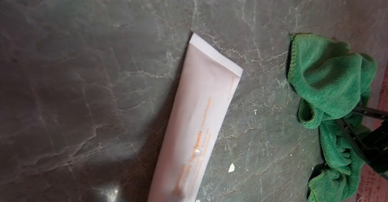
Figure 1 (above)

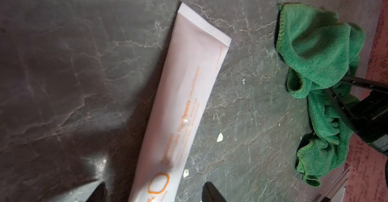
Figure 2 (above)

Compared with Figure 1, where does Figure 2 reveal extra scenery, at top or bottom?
bottom

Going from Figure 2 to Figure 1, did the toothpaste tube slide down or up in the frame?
down

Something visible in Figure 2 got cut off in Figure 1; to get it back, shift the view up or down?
down

